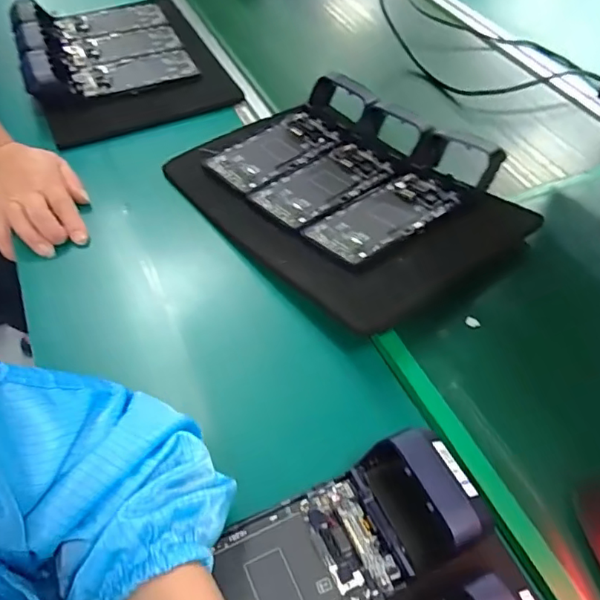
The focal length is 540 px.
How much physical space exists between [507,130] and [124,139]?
1.712 feet

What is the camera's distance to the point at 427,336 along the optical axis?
18.28 inches

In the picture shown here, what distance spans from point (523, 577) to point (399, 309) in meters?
0.21

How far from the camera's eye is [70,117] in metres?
0.67

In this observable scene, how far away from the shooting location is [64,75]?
2.163 feet

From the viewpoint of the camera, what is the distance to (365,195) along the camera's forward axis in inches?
22.20

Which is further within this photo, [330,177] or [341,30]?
[341,30]

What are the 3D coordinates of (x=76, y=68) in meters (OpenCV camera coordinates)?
(-0.287, -0.296, 0.680)

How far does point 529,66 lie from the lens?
2.869 ft

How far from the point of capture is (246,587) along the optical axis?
339 millimetres

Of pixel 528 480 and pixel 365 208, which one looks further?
pixel 365 208

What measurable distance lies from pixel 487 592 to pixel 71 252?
0.46 meters

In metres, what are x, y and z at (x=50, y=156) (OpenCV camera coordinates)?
(-0.271, -0.156, 0.576)

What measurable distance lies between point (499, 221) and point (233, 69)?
1.418ft

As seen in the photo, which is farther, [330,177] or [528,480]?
[330,177]

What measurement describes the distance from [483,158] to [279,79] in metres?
0.81

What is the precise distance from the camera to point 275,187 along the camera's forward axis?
1.881 feet

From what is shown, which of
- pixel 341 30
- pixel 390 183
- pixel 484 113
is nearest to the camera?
pixel 390 183

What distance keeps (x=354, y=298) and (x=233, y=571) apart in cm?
22.8

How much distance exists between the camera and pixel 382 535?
0.35 metres

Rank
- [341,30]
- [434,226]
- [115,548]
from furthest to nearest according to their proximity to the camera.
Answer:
[341,30] → [434,226] → [115,548]

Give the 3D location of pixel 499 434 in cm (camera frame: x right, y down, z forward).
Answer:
(15.7, 10.6, 43.3)

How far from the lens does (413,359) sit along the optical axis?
45.4 cm
